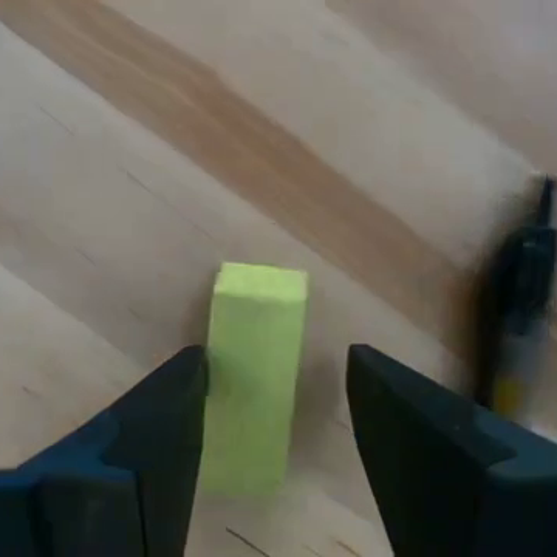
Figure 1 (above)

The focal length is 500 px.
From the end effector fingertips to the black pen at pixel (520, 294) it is 52 millimeters.
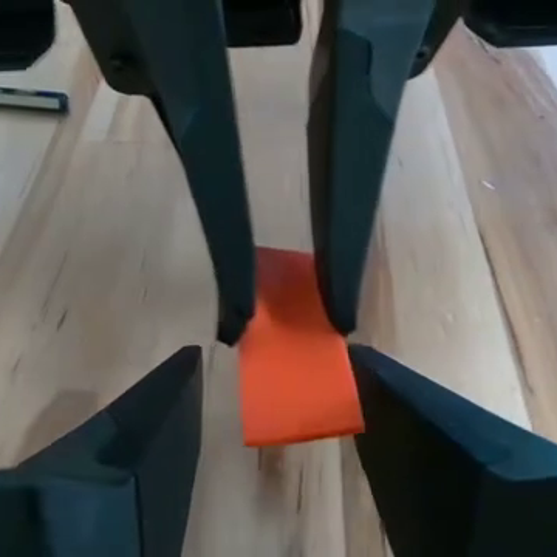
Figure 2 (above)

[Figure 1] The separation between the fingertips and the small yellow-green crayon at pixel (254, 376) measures 9 millimeters.
